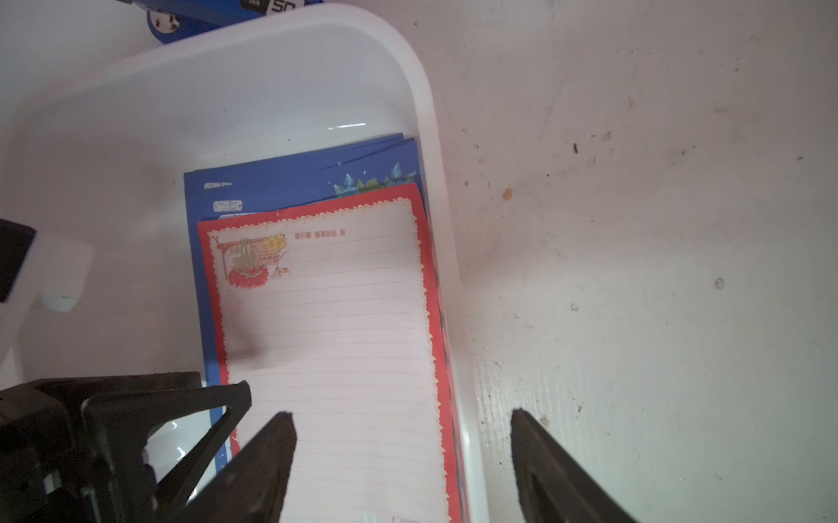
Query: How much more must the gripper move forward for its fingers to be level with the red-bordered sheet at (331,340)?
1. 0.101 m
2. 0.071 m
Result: 1.
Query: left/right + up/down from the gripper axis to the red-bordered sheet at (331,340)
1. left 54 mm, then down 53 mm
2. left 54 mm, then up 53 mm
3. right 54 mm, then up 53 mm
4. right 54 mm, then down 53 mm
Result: 1.
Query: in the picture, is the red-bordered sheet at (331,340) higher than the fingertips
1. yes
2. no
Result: 1.
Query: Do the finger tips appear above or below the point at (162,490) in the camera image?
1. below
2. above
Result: 2.
